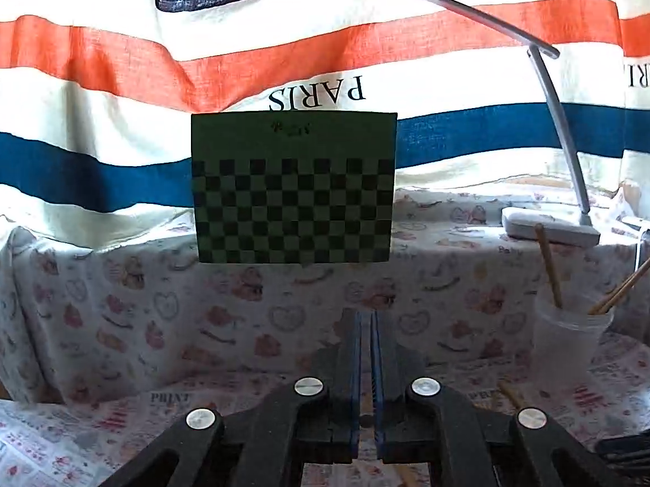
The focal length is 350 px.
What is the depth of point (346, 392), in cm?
7.9
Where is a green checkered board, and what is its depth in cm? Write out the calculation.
Position in the image: (294, 187)
Opposite edges: (292, 263), (294, 109)
Span in the image = √((294 - 292)² + (263 - 109)²) = 154 px
Physical span ≈ 13.2 cm
Distance from the camera = focal length · physical span / span in the image = 350 · 13.2 / 154 = 30.0 cm
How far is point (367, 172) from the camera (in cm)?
28.6
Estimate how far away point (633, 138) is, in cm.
37.7
